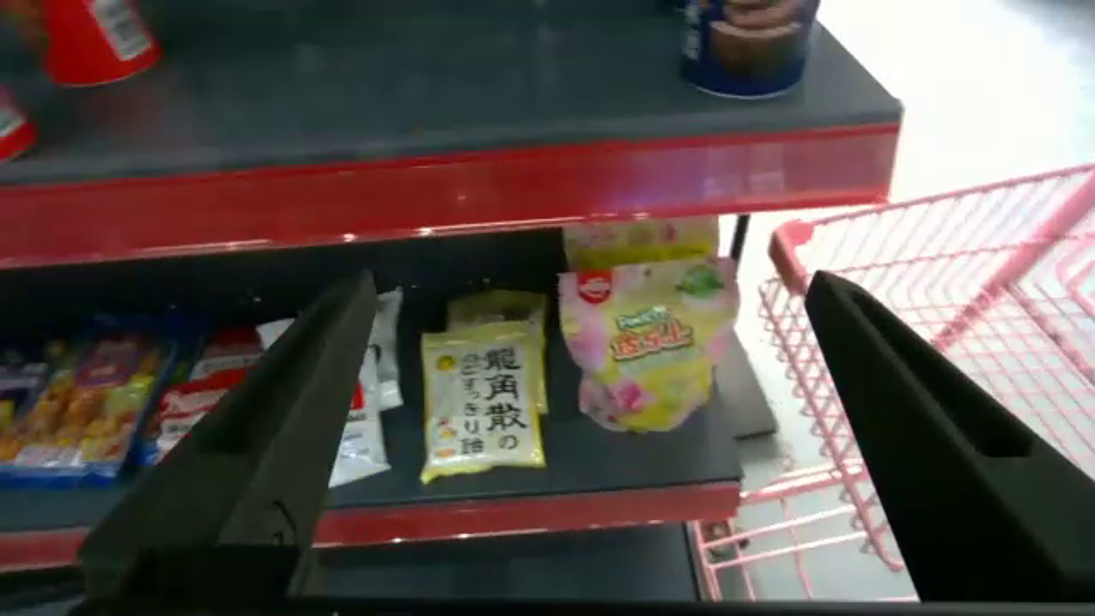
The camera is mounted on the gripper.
Q: Could you tell me the width of the yellow bag at (481, 360) in inches? Round it.
A: About 5 in.
Q: i need the depth for the yellow bag at (481, 360)
Give it in inches. Round it.
A: About 26 in.
